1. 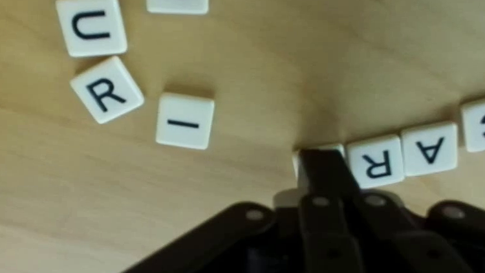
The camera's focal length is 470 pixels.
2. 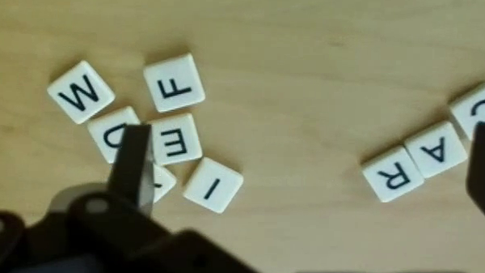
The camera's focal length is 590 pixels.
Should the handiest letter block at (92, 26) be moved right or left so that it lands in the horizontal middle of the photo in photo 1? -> right
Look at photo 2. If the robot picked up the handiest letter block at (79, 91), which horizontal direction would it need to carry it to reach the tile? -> right
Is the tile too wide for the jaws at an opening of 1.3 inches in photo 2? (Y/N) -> N
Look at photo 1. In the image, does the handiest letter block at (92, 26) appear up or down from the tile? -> up
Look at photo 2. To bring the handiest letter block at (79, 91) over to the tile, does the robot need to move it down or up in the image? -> down
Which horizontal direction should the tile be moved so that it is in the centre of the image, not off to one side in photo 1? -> right
